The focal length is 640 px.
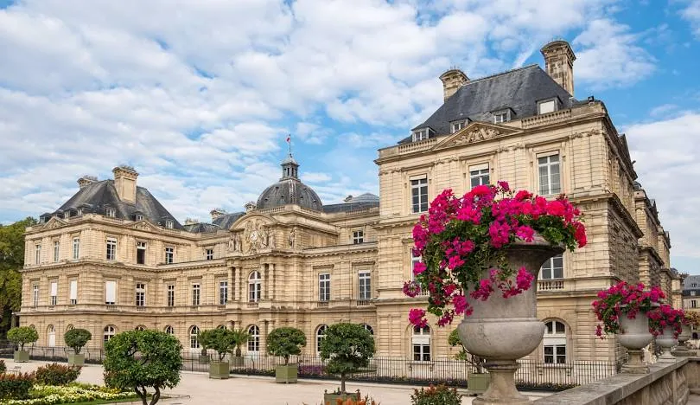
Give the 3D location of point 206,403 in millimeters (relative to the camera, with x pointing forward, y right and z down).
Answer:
(20516, -4628, 6463)

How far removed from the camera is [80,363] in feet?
126

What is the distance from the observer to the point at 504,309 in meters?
6.50

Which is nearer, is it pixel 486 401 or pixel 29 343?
pixel 486 401

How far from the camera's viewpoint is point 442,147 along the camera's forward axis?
30719 mm

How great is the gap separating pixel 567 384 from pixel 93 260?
36275 mm

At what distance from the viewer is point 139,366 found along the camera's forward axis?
14.8m

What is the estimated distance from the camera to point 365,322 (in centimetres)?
3897

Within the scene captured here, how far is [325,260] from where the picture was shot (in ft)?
136

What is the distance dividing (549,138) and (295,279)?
2004 centimetres

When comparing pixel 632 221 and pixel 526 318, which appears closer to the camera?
pixel 526 318

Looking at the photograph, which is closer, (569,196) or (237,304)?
(569,196)

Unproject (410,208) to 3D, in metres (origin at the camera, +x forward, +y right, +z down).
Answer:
(31.61, 3.02, 0.32)

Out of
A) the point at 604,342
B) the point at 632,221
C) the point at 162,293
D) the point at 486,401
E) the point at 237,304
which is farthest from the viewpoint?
the point at 162,293

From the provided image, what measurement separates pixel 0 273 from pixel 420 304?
42.1 metres

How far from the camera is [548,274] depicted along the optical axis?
2730 centimetres

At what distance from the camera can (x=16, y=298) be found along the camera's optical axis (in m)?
55.9

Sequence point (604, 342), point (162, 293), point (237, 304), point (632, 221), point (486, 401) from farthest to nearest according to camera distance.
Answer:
1. point (162, 293)
2. point (237, 304)
3. point (632, 221)
4. point (604, 342)
5. point (486, 401)

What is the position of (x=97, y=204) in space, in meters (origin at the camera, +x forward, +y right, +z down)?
(50.25, -19.92, 0.17)

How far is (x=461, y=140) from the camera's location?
30.2 meters

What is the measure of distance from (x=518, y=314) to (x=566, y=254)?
855 inches

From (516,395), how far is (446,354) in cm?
2388

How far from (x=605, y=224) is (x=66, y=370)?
22.0 m
